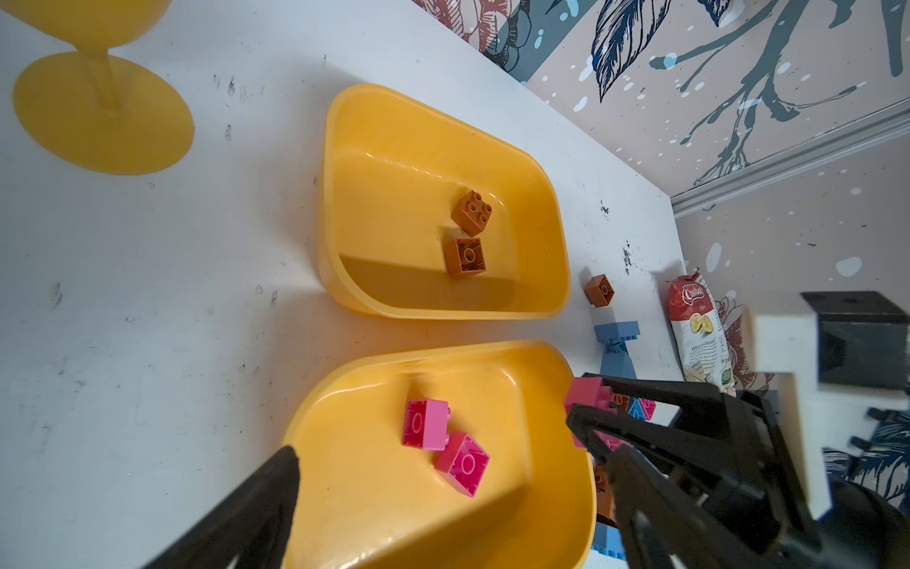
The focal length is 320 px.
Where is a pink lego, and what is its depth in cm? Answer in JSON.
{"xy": [428, 413], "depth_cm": 23.1}
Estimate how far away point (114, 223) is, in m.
0.181
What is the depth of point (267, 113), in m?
0.248
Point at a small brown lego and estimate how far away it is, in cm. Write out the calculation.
Position in the image: (472, 212)
Opposite edges: (459, 200), (485, 226)
Apparent size = sqrt((485 - 459)^2 + (226 - 200)^2) = 37 px
Physical size: about 3.6 cm
Depth = focal length * physical size / apparent size = 320 * 3.6 / 37 = 31.1 cm
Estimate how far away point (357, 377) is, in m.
0.228
